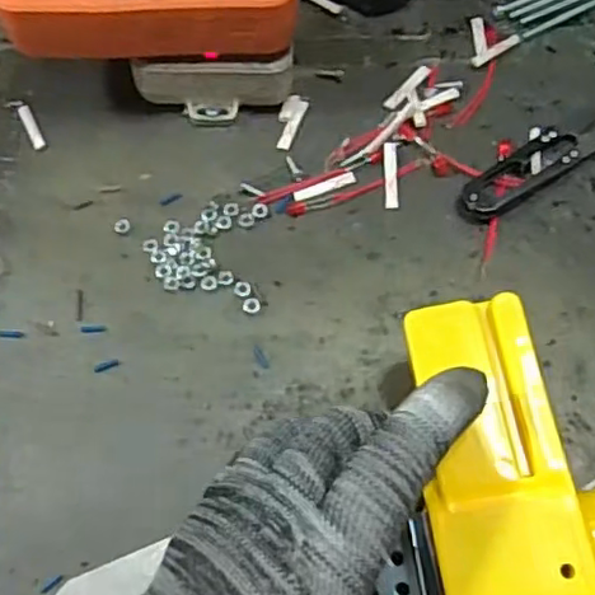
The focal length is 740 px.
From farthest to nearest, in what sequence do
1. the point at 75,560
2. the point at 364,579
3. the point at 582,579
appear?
the point at 75,560 > the point at 582,579 > the point at 364,579

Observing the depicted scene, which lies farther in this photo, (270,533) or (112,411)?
(112,411)

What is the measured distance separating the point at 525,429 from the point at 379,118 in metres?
0.174

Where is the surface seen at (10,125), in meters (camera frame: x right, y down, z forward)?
(-0.144, -0.086, 0.367)

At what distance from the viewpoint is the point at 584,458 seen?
300 millimetres

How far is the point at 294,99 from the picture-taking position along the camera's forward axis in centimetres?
36.3

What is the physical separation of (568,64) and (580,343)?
0.485 ft

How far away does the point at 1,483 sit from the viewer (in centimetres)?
30.0

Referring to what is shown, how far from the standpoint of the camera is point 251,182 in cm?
34.9

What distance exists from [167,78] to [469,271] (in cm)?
16.5

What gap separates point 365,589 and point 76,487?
0.146 metres

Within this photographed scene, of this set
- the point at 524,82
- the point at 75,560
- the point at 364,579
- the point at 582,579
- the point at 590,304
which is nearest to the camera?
the point at 364,579

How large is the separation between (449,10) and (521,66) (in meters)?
0.052

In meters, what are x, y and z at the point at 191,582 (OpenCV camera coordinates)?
(-0.030, 0.081, 0.214)

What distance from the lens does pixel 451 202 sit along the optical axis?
1.127 ft

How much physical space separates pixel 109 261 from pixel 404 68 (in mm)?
175

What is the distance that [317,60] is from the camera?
1.228ft

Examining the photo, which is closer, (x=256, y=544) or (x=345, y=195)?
(x=256, y=544)

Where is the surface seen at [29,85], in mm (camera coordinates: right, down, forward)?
(-137, -108, 374)

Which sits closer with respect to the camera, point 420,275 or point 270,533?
point 270,533

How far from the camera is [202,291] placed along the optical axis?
0.329 m

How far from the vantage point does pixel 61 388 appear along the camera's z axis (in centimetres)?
31.6

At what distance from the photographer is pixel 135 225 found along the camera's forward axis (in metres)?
0.345
